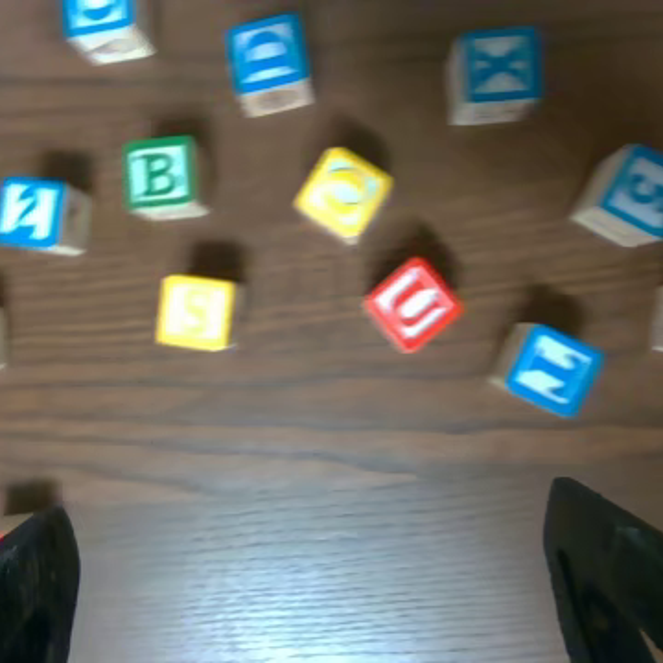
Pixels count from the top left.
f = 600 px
Q1. If this photo were printed mirror-reversed across a two-page spread, which page would the animal-picture cube at x=496, y=63 be on, left or right?
A1. left

Q2. If the animal-picture cube at x=496, y=63 were shoved straight toward the yellow cube at x=341, y=199, which way would it slide in the camera's view, left or right?
A2. left

Q3. Which side of the yellow cube at x=341, y=199, right or left as the camera sees it, would you poke so that it slides farther from the blue-faced cube at x=636, y=199?
A3. right

Q4. Say the blue-faced cube at x=636, y=199 is blown leftward. Does it drift toward the middle or the edge of the image?
A4. the middle

Q5. If the picture were mirrored top-to-bottom, would the blue-faced cube at x=636, y=199 then sit nearer the bottom edge than the animal-picture cube at x=496, y=63?
A5. no

Q6. Taking the top-left corner as the origin, which would have the maximum y pixel coordinate, the yellow cube at x=341, y=199 or the animal-picture cube at x=496, y=63?
A6. the yellow cube

